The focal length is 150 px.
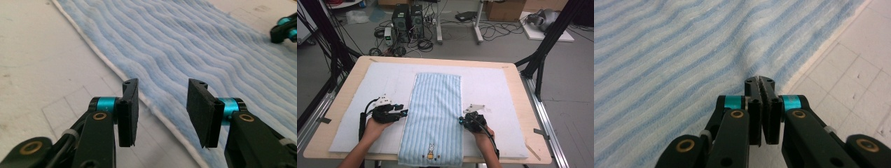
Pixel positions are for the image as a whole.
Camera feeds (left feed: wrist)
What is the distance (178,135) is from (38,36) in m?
0.200

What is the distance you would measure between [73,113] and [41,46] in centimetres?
10.1

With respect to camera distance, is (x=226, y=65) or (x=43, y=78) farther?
(x=226, y=65)

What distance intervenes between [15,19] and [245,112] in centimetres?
27.3

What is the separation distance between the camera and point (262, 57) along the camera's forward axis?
23.0cm

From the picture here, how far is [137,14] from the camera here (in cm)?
25.2

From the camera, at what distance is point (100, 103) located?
0.258 ft

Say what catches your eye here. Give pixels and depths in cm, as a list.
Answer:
- white towel hem [154,106]: 14.9 cm

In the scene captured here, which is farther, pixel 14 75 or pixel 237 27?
pixel 237 27

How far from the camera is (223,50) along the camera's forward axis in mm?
225

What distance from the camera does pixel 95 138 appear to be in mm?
55

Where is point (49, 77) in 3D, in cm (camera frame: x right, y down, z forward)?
(-10.0, -0.7, 15.2)

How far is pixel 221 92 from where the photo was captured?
0.565 ft

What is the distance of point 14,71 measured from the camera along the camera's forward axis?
151mm

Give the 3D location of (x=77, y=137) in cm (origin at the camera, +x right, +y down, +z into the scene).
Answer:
(-3.0, 2.2, 6.4)

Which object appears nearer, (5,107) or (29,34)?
(5,107)

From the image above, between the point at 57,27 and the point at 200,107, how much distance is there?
0.211 meters

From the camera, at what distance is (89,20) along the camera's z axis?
223mm
